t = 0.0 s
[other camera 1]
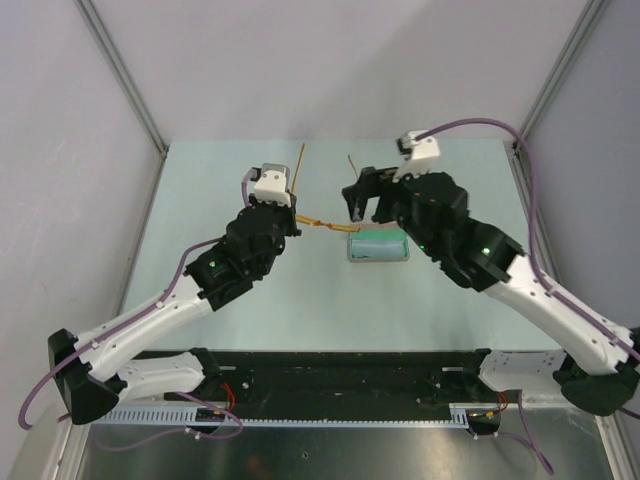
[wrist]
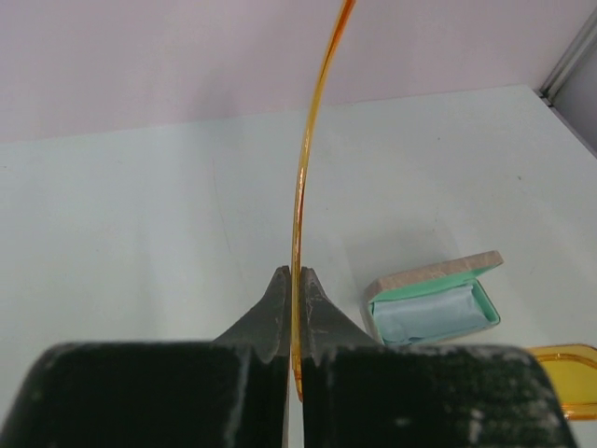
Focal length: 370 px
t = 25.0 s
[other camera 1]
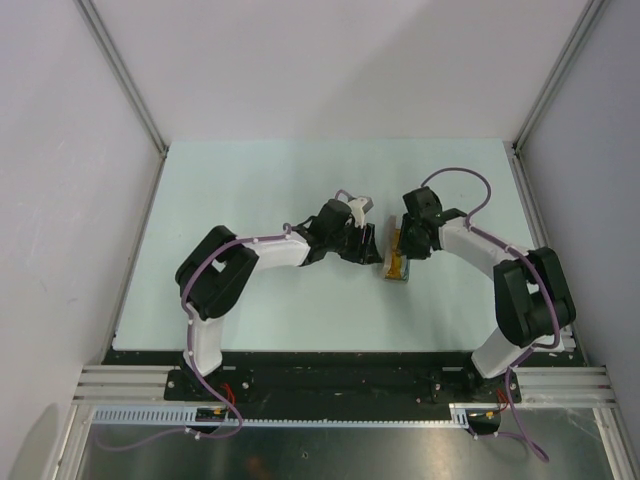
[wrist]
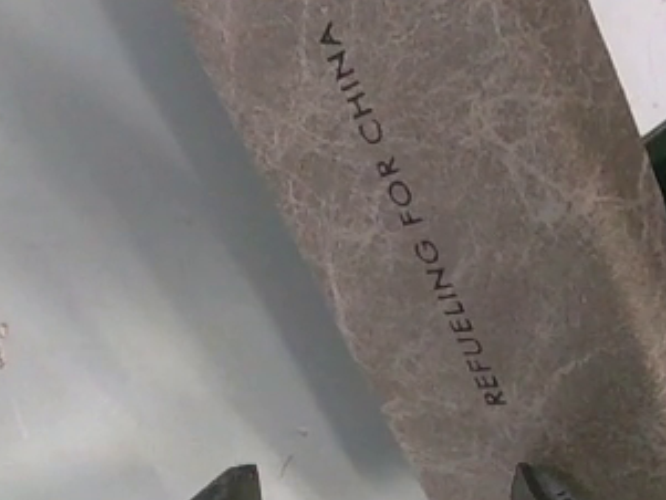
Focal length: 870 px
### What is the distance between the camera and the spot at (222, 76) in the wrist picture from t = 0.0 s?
57.7 centimeters

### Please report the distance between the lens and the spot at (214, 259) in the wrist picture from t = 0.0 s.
49.6 centimeters

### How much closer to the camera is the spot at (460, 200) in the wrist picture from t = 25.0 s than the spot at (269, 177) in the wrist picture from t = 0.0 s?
44.4 centimeters

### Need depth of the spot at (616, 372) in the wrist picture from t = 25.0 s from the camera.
13.2 centimeters

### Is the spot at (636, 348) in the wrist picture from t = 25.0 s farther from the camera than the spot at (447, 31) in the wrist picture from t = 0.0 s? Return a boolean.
false

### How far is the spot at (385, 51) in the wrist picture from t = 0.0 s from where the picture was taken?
61.3 centimeters

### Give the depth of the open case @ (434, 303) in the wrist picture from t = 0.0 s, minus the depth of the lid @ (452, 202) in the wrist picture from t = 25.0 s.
33.3 centimeters

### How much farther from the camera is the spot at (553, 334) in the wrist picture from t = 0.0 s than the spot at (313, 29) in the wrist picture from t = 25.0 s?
31.9 centimeters

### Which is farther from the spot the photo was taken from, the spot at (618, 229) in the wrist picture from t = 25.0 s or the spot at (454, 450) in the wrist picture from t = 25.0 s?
the spot at (454, 450) in the wrist picture from t = 25.0 s

